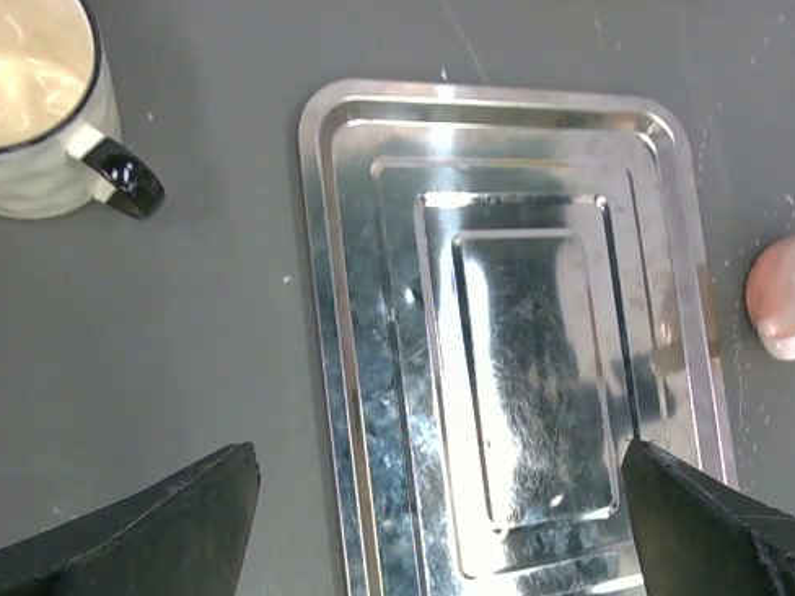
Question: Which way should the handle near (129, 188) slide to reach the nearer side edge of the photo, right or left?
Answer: Left.

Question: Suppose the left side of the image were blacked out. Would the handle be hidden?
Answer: Yes.

